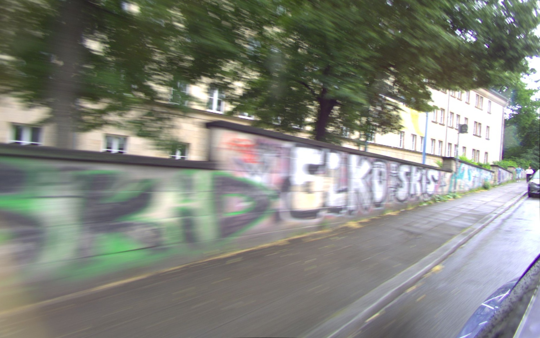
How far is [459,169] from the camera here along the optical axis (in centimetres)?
1308

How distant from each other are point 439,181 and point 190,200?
10595 mm

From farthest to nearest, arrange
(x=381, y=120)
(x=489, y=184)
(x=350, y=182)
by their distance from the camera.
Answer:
(x=489, y=184) > (x=381, y=120) > (x=350, y=182)

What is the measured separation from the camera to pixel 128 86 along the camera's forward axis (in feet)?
15.0

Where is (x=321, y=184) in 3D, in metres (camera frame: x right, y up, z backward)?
(1.09, -0.36, -5.50)

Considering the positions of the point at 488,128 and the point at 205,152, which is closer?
the point at 205,152

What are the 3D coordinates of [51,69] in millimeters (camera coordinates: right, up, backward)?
(-2758, 1191, -3592)

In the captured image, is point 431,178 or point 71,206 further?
point 431,178

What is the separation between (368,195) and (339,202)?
1266 mm

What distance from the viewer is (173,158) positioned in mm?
3362

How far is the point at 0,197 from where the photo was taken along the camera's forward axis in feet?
7.60

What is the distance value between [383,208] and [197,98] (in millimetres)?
5609

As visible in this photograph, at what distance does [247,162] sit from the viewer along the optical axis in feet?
13.7

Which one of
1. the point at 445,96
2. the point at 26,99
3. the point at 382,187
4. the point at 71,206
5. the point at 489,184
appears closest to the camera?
the point at 71,206

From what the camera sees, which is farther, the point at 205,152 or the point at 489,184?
the point at 489,184

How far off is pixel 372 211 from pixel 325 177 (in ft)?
7.48

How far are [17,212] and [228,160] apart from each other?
227 centimetres

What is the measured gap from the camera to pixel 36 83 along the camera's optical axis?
13.6 feet

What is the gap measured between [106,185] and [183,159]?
3.02ft

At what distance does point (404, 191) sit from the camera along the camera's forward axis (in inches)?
335

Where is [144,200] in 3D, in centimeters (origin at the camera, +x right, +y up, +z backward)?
(-137, -37, -314)

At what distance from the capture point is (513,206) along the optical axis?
36.3 feet

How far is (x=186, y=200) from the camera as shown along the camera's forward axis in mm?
3471
